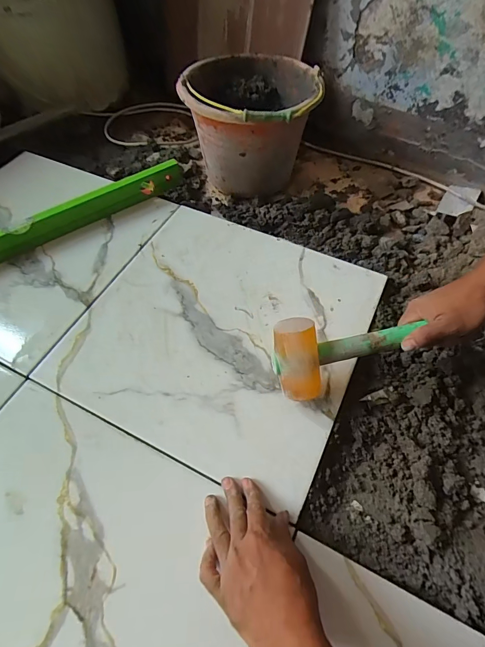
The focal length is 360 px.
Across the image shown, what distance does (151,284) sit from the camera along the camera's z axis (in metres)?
0.580

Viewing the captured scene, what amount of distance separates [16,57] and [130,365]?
2.798ft

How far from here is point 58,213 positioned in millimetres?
614

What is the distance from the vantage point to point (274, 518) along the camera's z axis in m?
0.397

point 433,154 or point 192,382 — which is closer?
point 192,382

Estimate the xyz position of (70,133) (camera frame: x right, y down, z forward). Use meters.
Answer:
(-0.444, -0.490, 0.925)

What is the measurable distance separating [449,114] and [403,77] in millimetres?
115

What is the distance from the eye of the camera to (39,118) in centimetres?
88.8

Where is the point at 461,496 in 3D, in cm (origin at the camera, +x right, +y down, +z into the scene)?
(25.8, 20.5, 42.4)

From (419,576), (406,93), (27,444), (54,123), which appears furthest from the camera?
(54,123)

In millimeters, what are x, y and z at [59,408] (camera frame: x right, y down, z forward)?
(-242, 113, 475)

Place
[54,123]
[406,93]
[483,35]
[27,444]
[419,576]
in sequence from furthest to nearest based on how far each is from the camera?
[54,123]
[406,93]
[483,35]
[27,444]
[419,576]

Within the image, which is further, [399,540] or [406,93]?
[406,93]

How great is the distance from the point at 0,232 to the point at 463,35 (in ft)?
2.760

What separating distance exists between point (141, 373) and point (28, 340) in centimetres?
18.7

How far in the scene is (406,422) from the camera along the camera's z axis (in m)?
0.469

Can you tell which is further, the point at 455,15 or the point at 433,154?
the point at 433,154

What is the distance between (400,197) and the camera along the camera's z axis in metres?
0.766

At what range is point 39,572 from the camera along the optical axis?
377 mm

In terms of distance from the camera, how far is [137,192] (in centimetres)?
67.4

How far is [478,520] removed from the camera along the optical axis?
42.1cm

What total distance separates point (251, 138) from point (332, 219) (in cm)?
21.0

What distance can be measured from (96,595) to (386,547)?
1.031ft
